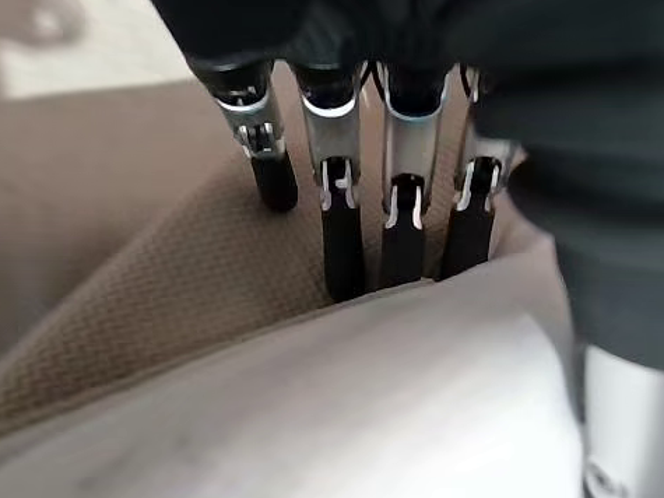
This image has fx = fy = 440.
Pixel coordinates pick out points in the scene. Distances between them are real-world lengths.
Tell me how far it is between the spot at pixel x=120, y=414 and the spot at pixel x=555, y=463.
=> 96 mm
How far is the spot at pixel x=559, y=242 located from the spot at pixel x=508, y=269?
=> 46 mm
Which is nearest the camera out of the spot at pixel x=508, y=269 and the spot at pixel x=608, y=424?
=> the spot at pixel x=608, y=424
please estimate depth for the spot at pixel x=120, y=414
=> 96 mm
